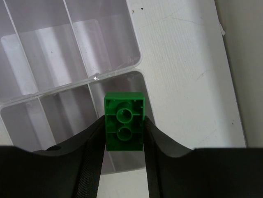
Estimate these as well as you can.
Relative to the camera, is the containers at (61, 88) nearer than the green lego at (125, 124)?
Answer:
no
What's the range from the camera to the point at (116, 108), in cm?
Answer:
about 13.0 cm
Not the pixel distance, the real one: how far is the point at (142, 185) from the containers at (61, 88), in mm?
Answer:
about 242 mm
